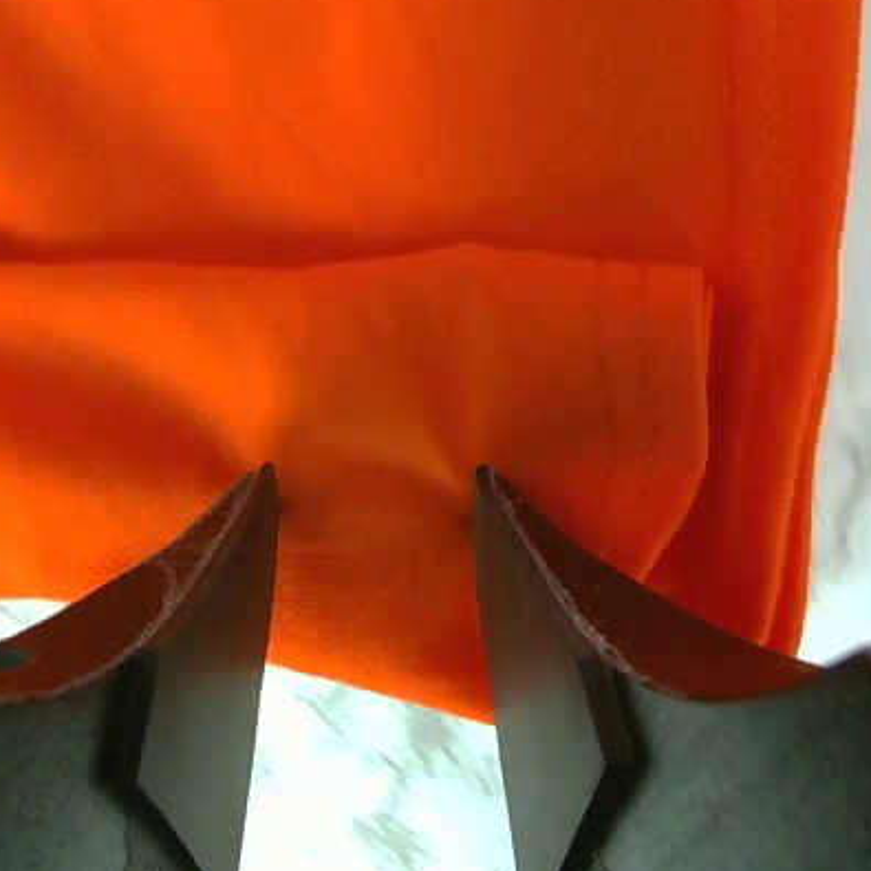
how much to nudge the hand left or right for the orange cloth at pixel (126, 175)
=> That's 4.2 centimeters to the left.
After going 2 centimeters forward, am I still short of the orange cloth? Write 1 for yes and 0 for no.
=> 1
